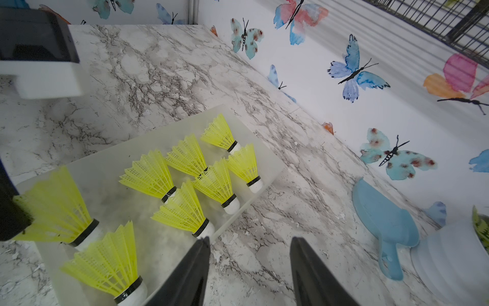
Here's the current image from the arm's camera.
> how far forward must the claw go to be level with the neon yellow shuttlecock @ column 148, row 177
4.1 in
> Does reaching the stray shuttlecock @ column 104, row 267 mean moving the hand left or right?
Left
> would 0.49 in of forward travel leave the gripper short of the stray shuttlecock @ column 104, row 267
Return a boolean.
True
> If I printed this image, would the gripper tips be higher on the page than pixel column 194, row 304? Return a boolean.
True
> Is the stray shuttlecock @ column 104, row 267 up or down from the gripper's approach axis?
Down
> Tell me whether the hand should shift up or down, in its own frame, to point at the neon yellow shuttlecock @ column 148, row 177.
Down
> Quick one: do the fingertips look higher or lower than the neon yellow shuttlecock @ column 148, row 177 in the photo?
Lower
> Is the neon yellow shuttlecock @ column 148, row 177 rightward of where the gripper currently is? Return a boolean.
False
